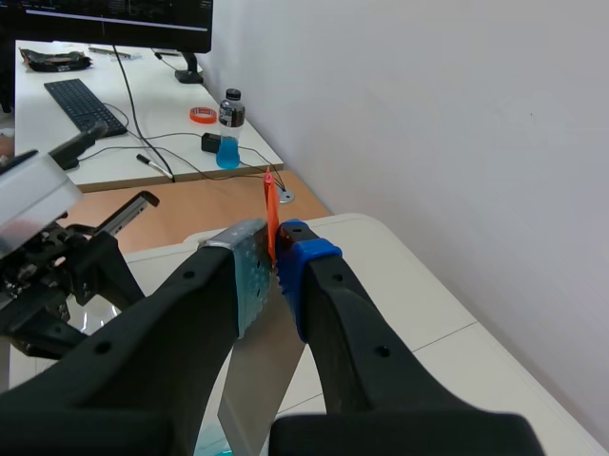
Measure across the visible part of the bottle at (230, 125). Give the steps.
Real size ≈ 21.9 cm
Endpoints: (228, 168), (233, 90)
Size in pixels = √((233 - 228)² + (168 - 90)²) = 78 px
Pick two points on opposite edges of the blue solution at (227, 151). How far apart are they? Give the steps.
Real size ≈ 8.8 cm
Endpoints: (227, 137), (227, 168)
Size in pixels = 168 - 137 = 31 px
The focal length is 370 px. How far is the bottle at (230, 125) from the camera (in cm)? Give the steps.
Distance from the camera = focal length · real size / size in pixels = 370 · 21.9 / 78 = 103.9 cm
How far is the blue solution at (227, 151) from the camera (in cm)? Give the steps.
Distance from the camera = focal length · real size / size in pixels = 370 · 8.8 / 31 = 105.0 cm
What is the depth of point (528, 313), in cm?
60.2
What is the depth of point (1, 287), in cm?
20.3
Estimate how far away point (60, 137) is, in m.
1.003
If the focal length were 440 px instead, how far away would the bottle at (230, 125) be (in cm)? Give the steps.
Distance from the camera = focal length · real size / size in pixels = 440 · 21.9 / 78 = 123.5 cm
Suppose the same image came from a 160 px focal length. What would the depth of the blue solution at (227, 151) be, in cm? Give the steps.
Distance from the camera = focal length · real size / size in pixels = 160 · 8.8 / 31 = 45.4 cm
